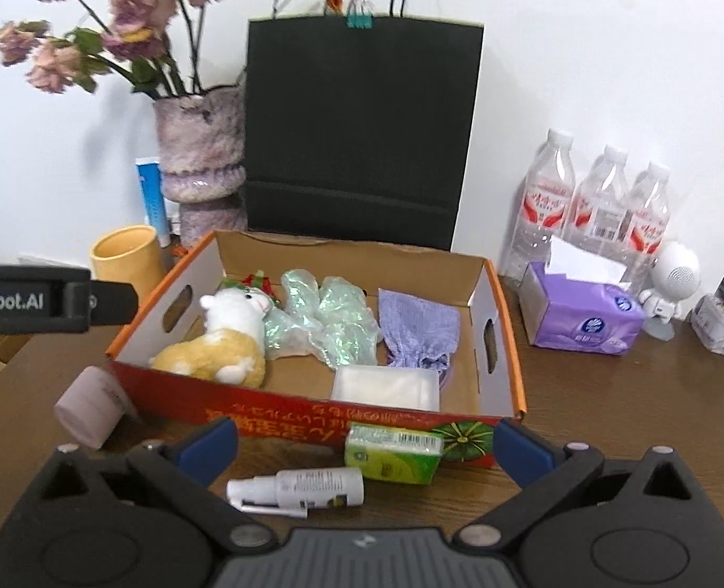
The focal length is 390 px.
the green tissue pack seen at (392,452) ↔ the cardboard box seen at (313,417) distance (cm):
6.1
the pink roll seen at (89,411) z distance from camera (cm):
25.0
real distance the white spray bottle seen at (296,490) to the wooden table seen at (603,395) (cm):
32.3
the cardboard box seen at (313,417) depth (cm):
26.4
